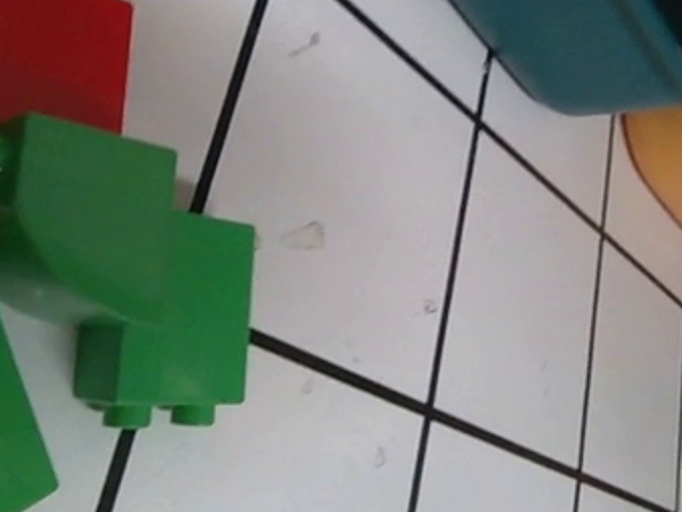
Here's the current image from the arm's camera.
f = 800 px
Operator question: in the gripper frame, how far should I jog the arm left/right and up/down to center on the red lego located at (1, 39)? Shift 6.0 centimetres left and 3.4 centimetres up.
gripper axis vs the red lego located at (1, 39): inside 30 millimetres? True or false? false
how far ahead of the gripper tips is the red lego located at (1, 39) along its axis 6.5 centimetres or so.
